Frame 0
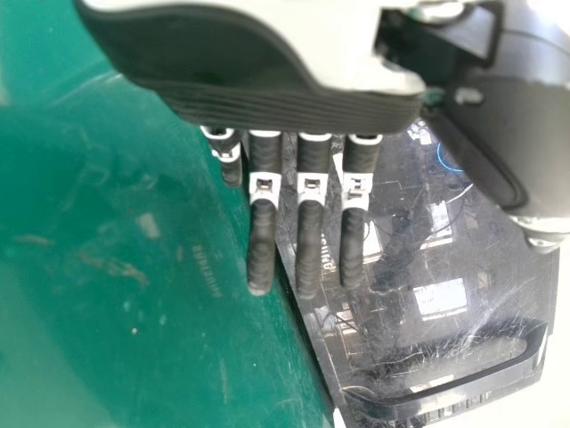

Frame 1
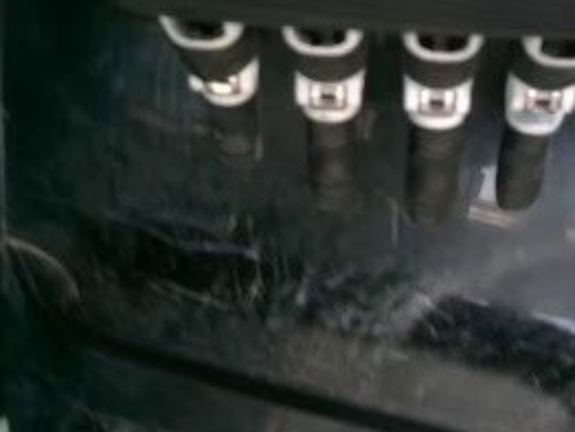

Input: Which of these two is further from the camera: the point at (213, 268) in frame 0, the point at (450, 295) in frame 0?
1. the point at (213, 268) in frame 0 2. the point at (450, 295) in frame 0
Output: 2
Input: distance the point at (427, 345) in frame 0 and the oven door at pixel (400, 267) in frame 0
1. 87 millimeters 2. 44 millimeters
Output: 1
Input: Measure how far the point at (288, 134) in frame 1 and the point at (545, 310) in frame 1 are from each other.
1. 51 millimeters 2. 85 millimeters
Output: 2
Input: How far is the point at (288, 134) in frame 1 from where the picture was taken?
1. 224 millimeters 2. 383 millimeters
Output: 1
